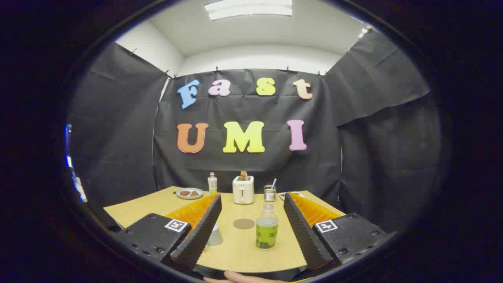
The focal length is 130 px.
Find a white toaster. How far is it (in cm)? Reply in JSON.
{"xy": [243, 189], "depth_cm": 69.4}
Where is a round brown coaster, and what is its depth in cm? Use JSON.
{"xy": [243, 223], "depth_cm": 45.8}
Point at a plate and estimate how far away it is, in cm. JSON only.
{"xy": [189, 192], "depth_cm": 75.5}
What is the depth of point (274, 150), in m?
1.034
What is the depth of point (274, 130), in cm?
106.5
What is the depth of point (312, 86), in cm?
112.7
